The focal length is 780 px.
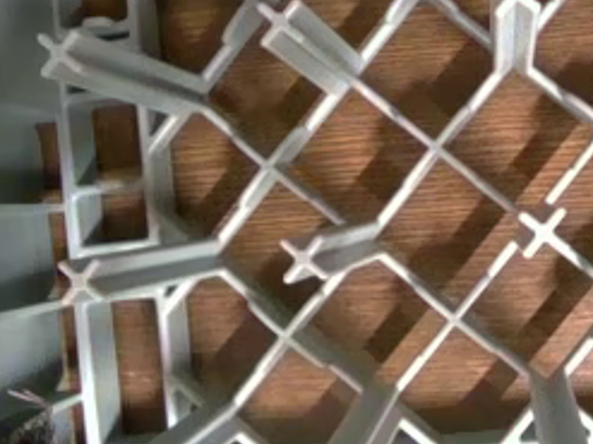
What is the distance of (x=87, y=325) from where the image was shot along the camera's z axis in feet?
0.89

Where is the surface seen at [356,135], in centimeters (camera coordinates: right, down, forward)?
(2.1, -2.9, 26.3)

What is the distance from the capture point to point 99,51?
0.20 meters

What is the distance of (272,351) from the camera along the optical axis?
0.25m

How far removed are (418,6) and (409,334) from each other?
11.0 cm

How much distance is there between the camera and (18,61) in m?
0.25

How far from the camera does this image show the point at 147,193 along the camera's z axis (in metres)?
0.26

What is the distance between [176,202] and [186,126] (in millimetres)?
27

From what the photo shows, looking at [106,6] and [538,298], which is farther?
[106,6]

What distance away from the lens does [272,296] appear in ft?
0.88

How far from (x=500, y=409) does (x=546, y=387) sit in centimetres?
3.6

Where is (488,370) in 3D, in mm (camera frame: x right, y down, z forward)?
(64, 49, 255)

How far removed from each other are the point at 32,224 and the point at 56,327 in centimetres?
3.7

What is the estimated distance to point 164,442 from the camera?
22.2 centimetres

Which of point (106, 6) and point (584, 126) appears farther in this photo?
point (106, 6)

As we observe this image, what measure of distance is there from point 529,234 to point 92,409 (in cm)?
15.2

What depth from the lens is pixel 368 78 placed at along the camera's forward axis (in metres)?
0.26

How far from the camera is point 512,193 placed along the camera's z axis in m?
0.25

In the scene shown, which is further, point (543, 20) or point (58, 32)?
point (58, 32)

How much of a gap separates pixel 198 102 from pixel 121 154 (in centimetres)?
4.5

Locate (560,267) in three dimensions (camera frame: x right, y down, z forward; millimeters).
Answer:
(87, 15, 247)
